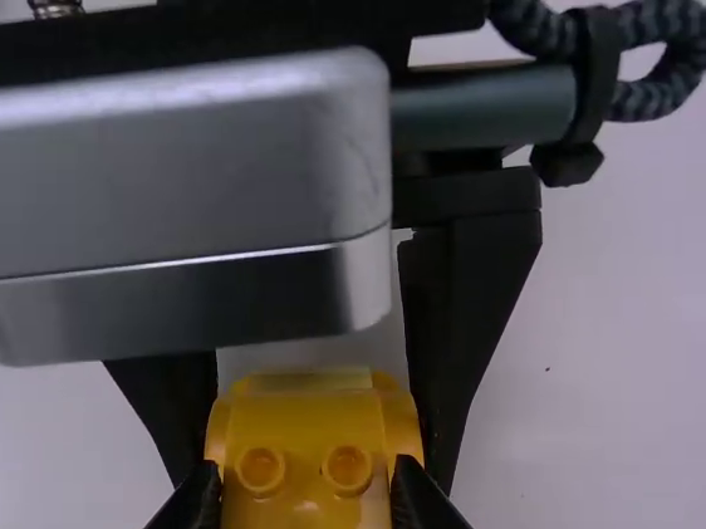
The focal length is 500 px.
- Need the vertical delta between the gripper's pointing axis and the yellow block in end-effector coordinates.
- up 7 mm
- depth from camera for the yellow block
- approx. 96 mm
